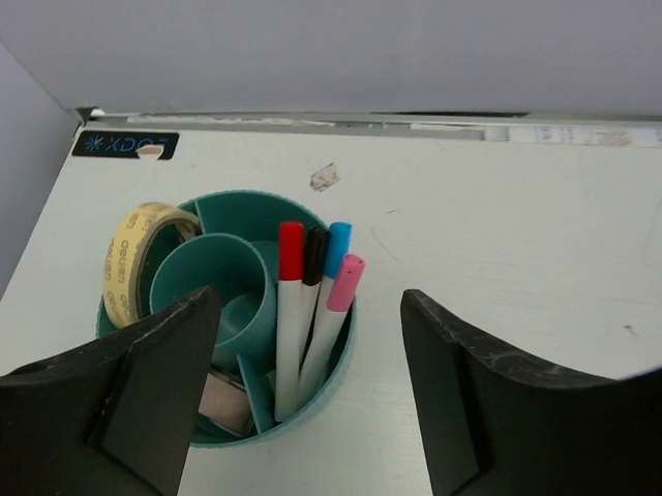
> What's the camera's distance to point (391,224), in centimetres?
Around 34.5 centimetres
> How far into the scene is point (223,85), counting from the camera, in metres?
Around 0.407 metres
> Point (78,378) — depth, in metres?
Around 0.069 metres
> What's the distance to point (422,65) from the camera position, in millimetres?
Around 368 millimetres
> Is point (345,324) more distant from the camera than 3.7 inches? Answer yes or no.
Yes
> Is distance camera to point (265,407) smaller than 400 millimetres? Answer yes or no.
Yes
